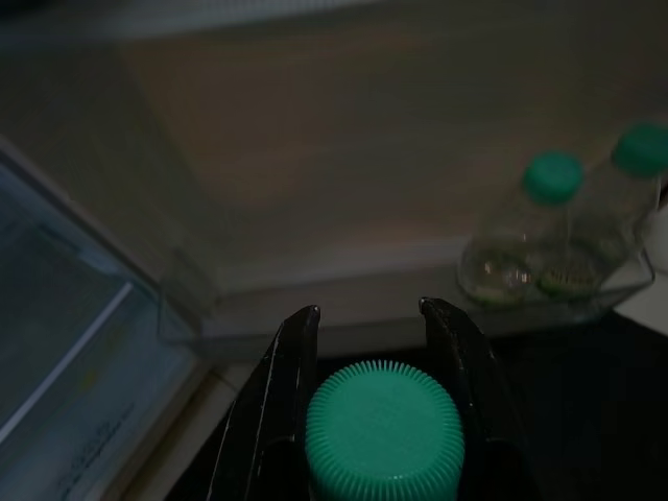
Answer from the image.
Q: How far away does the green cap @ x=383, y=428 sit from the point where this was shot?
A. 0.131 m B. 0.072 m C. 0.022 m D. 0.040 m
A: B.
Q: Of the point at x=519, y=418 and the point at x=430, y=324, which has the smaller depth?
A. the point at x=430, y=324 B. the point at x=519, y=418
A: B.
Q: How much distance separates the camera from the point at x=515, y=299?
A. 0.144 m B. 0.289 m C. 0.582 m
A: B.
Q: The point at x=375, y=461: more than 0.03 m from the lens or not?
A. No B. Yes
A: B.
